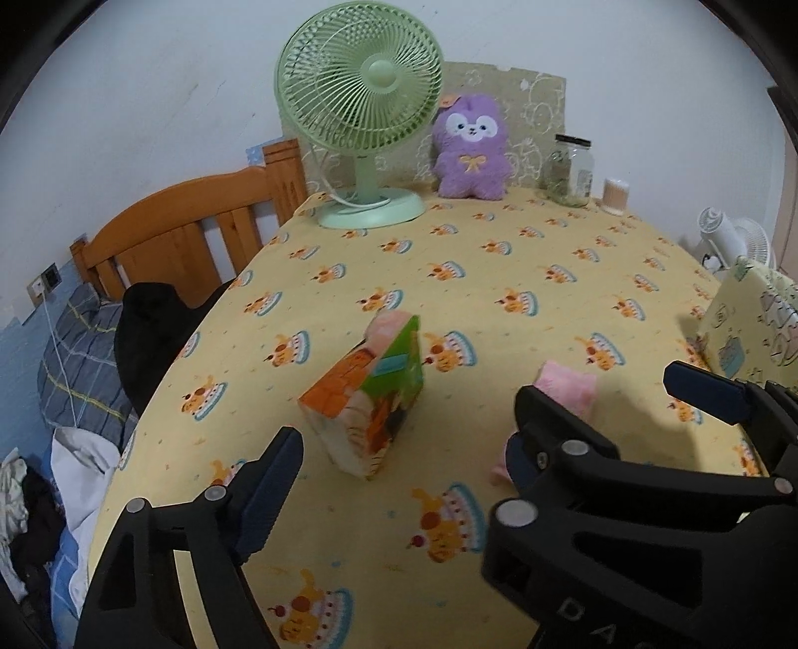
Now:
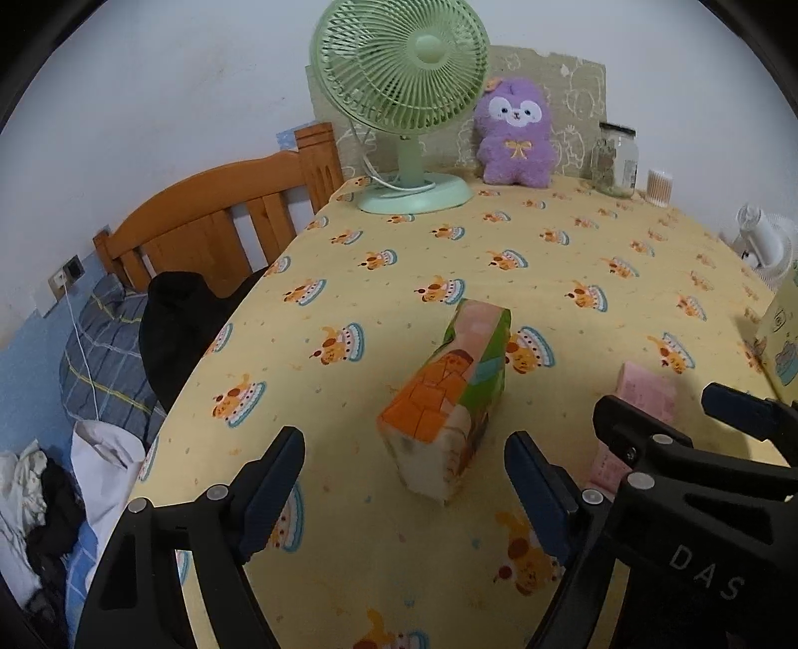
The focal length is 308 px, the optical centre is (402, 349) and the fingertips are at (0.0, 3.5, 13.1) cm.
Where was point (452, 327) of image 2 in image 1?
[367, 331]
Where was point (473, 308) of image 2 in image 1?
[385, 315]
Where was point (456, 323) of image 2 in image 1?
[370, 327]
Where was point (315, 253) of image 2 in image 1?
[275, 267]
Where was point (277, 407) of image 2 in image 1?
[235, 403]
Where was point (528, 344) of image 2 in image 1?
[452, 346]
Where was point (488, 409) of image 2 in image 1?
[399, 399]
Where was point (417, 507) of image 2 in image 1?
[343, 482]
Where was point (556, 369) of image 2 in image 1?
[477, 367]
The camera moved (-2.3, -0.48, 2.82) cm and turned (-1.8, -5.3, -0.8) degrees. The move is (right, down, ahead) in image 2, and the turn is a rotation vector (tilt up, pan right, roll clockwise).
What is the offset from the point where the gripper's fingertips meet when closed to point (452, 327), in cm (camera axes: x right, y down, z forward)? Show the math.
In image 1: (367, 331)
Lens distortion: small
With the camera's turn undone = (367, 331) rotated by (1.8, 5.3, 0.8) degrees = (396, 321)
Disparity in x = 396 - 452 = -56 px
Pixels from centre = 396 - 402 = -6 px
Depth = (focal length * move right - pixels from centre * move ahead) / disparity = (308 * (-2.3) - (-6) * 2.82) / (-56) = (-708.4 - (-16.92)) / (-56) = -691.48 / (-56) = 12.3 cm
Right of the camera = (x - centre x) * depth / focal length = (452 - 402) * 12.3 / 308 = 2.0 cm
Down from the camera = (y - centre y) * depth / focal length = (327 - 349) * 12.3 / 308 = -0.9 cm
Offset = (right, down, depth) - fingertips = (2.0, -0.9, 12.3) - (0.0, 3.5, 13.1) = (2.0, -4.4, -0.8) cm
Would closing now pinch that exact spot? no
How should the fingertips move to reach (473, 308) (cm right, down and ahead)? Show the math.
In image 1: (385, 315)
Lens distortion: small
With the camera's turn undone = (385, 315) rotated by (1.8, 5.3, 0.8) degrees = (414, 305)
Disparity in x = 414 - 473 = -59 px
Pixels from centre = 414 - 402 = 12 px
Depth = (focal length * move right - pixels from centre * move ahead) / disparity = (308 * (-2.3) - 12 * 2.82) / (-59) = (-708.4 - 33.84) / (-59) = -742.24 / (-59) = 12.6 cm
Right of the camera = (x - centre x) * depth / focal length = (473 - 402) * 12.6 / 308 = 2.9 cm
Down from the camera = (y - centre y) * depth / focal length = (308 - 349) * 12.6 / 308 = -1.7 cm
Offset = (right, down, depth) - fingertips = (2.9, -1.7, 12.6) - (0.0, 3.5, 13.1) = (2.9, -5.2, -0.5) cm
Would closing now pinch that exact spot? no
